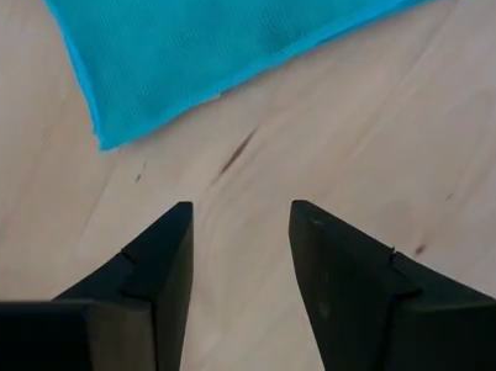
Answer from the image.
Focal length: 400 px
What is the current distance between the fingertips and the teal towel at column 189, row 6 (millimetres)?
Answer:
117 millimetres.
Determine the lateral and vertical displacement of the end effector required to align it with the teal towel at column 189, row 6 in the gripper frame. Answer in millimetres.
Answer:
16 millimetres to the left, 56 millimetres up.
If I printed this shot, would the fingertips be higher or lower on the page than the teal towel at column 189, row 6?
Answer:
Lower.
